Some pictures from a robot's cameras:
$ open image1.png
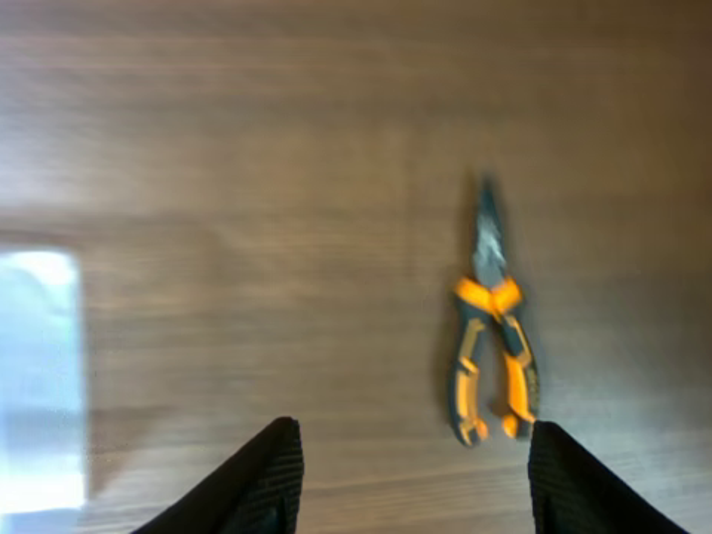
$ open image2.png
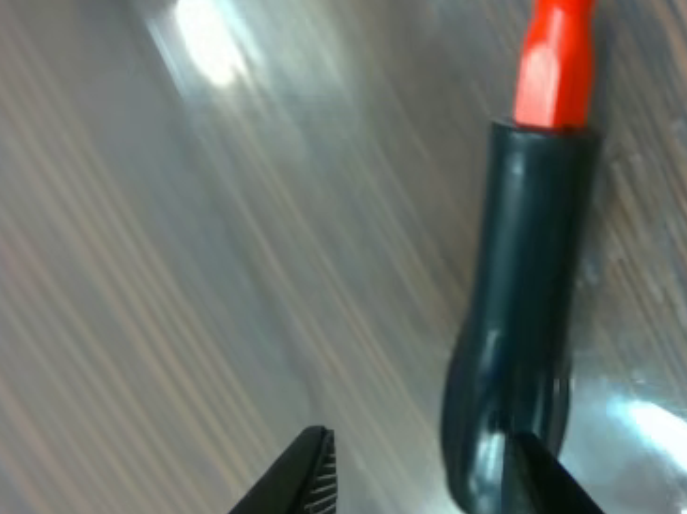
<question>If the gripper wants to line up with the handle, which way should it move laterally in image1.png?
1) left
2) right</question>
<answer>2)</answer>
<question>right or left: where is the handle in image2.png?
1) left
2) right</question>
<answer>2)</answer>
